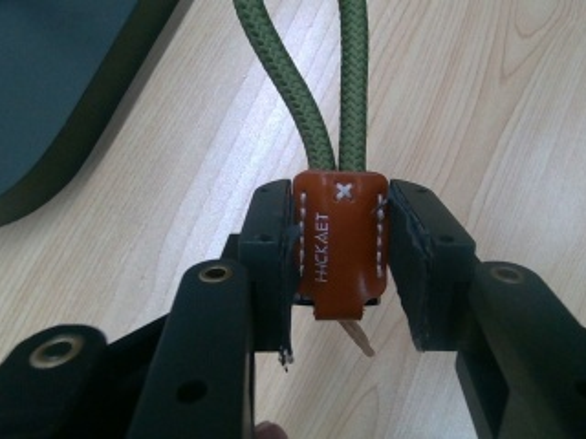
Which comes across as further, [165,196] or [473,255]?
[165,196]

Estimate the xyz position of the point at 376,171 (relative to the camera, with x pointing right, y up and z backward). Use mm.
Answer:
(45, 26, -209)

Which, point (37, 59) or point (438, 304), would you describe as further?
point (37, 59)

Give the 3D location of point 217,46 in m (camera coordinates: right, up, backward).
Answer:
(-0.041, 0.095, -0.219)

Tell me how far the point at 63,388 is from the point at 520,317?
69mm

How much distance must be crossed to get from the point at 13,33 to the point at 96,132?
7.6 cm

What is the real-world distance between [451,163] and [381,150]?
0.038m

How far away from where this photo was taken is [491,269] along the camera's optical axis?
7.6cm

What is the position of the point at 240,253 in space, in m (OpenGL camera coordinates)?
(-0.010, -0.007, -0.081)

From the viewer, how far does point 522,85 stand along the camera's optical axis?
8.36 inches

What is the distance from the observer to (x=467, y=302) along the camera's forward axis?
77 mm

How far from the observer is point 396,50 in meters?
0.216

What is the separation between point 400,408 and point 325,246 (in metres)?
0.137

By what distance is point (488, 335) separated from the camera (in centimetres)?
6.6

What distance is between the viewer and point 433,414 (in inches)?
7.57

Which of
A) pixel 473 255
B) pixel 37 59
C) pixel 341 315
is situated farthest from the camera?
pixel 37 59

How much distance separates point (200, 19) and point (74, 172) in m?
0.107

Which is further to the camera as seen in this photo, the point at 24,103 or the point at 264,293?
the point at 24,103

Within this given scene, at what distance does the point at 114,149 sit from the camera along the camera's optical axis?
0.214 meters

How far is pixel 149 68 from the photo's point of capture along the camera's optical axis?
0.716 feet

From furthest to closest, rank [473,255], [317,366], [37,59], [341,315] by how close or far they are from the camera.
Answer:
[37,59]
[317,366]
[341,315]
[473,255]

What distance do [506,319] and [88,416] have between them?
2.54 inches

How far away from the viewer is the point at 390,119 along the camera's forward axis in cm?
21.2
